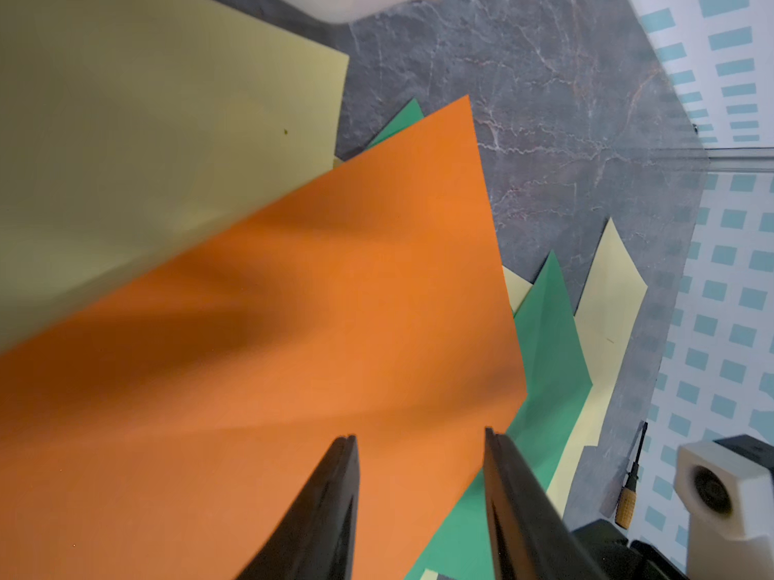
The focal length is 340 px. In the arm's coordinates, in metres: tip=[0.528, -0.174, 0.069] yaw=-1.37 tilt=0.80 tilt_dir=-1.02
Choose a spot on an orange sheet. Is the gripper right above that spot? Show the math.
Orange sheet: pixel (121, 452)
Going straight down, the gripper lands at: (328, 389)
Error right in the picture: about -0.058 m
Error up in the picture: about 0.007 m, after correcting for the viewing angle (in raw pixels, the point is below the landing spot)
Picture right, in the arm's axes = (cos(yaw), sin(yaw)) = (cos(-1.37), sin(-1.37)) = (0.199, -0.980)
Picture up, in the arm's axes = (-sin(yaw), cos(yaw)) = (0.980, 0.199)
Move = error right * picture right + error up * picture up = -0.058 * (0.199, -0.980) + 0.007 * (0.980, 0.199) = (-0.005, 0.058) m
Goal = tip + move = (0.528, -0.174) + (-0.005, 0.058) = (0.523, -0.116) m
Distance to move = sqrt((-0.005)^2 + 0.058^2) = 0.058 m
Lined up (within 0.02 m)? 0.058 >= 0.02, so no
